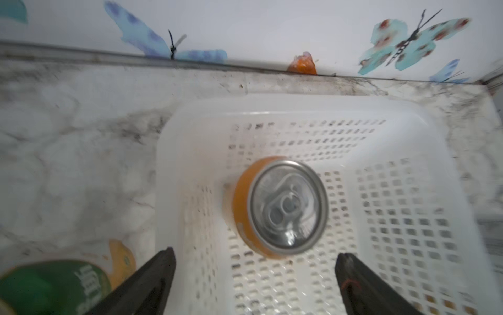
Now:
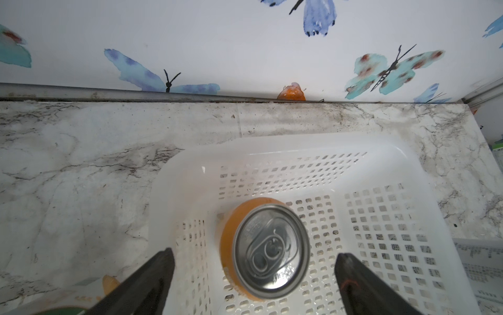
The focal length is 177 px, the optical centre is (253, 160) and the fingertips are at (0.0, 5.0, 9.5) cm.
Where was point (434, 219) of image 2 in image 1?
[453, 191]
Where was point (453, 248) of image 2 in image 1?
[471, 222]
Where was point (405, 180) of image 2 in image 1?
[423, 152]
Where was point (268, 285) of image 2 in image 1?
[284, 241]
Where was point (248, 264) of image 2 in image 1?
[264, 219]
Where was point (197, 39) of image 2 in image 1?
out of view
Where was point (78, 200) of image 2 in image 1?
[81, 164]
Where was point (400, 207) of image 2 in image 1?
[416, 180]
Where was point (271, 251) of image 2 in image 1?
[288, 206]
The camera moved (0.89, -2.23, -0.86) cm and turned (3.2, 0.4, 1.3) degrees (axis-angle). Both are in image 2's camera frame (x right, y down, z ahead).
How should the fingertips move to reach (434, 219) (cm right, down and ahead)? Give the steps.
In image 1: (453, 191)
Lens distortion: small, but non-square pixels can throw off triangulation
Estimated depth ~ 17.3 cm
Right of the camera ~ 17.7 cm
Down from the camera ~ 5.3 cm
Offset = (right, down, depth) - fingertips = (17.7, 5.3, 17.3) - (0.0, 5.0, 9.5) = (17.7, 0.3, 7.8) cm
Is that point where the fingertips would close? no
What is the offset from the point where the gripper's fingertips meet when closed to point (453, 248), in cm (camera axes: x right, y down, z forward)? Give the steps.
In image 1: (471, 222)
Lens distortion: small
With the camera's turn undone = (471, 222) rotated by (-3.2, -0.4, -1.3) degrees = (474, 228)
Disparity in x = 474 - 453 = 21 px
Pixels from centre = 474 - 253 = 221 px
Depth = (focal length * move right - pixels from centre * move ahead) / disparity = (177 * 0.89 - 221 * (-0.86)) / 21 = (157.53 - (-190.06)) / 21 = 347.59 / 21 = 16.6 cm
Right of the camera ~ 18.9 cm
Down from the camera ~ 7.8 cm
Offset = (right, down, depth) - fingertips = (18.9, 7.8, 16.6) - (0.0, 5.0, 9.5) = (18.9, 2.8, 7.1) cm
Is that point where the fingertips would close? no
